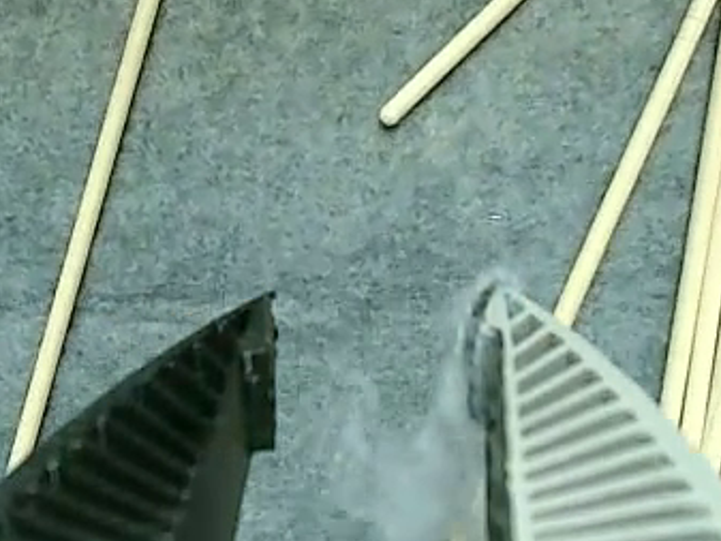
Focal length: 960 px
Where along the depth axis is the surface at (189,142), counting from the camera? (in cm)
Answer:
~25.9 cm
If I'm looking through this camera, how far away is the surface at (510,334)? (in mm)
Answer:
~123 mm
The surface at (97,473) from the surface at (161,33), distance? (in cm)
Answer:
~18.1 cm
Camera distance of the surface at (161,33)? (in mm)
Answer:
~257 mm
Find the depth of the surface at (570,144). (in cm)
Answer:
~24.8 cm
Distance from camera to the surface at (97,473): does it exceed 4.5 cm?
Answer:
yes
